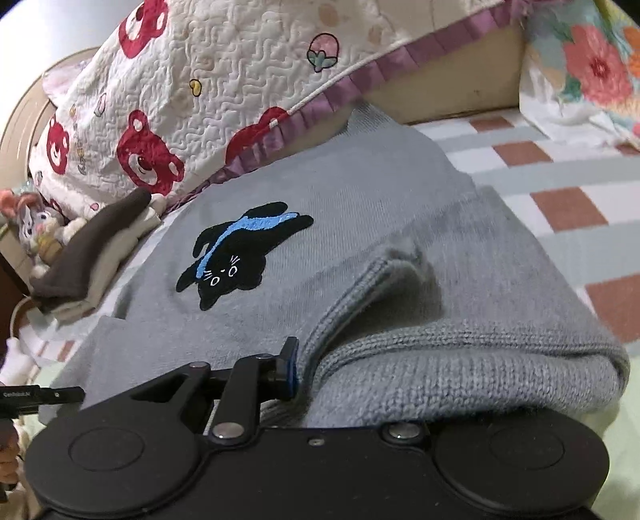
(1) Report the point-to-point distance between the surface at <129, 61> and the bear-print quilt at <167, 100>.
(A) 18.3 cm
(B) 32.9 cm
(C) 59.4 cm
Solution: (A)
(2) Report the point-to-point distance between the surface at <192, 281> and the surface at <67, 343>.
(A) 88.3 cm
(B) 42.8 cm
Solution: (B)
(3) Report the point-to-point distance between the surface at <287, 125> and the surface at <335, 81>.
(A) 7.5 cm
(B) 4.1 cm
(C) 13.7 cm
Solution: (C)
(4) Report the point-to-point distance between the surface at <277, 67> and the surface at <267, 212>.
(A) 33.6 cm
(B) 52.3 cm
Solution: (A)
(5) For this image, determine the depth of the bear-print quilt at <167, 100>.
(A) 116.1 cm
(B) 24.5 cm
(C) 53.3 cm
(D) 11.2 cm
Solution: (C)
